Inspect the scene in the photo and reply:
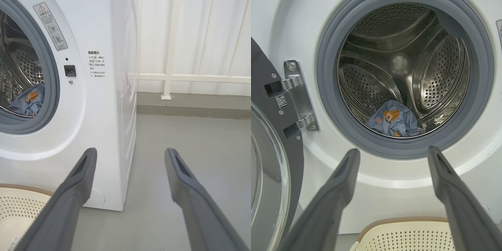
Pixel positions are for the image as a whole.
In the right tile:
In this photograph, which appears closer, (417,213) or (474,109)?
(474,109)

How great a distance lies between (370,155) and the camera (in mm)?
384

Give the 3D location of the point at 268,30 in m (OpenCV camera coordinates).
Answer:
(-0.152, -0.134, 0.252)

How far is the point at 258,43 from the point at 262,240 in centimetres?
25.6

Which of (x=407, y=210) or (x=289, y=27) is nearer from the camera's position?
(x=289, y=27)

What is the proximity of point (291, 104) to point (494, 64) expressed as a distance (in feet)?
1.128

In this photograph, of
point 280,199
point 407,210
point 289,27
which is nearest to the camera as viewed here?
point 280,199

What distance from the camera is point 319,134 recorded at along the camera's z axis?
1.179 ft

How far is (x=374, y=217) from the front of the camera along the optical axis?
46.1cm

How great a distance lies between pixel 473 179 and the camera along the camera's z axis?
379mm

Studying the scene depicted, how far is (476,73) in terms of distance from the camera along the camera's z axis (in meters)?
0.288

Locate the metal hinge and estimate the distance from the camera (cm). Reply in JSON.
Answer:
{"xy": [295, 97], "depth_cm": 30.4}

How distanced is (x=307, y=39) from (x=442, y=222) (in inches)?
18.56

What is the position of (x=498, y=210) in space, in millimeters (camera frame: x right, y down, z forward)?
(337, 238, 437)

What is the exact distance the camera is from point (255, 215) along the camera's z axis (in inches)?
9.01

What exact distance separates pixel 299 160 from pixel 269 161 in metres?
0.100

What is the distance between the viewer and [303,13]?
0.253 m

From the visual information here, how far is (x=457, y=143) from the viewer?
1.165 feet
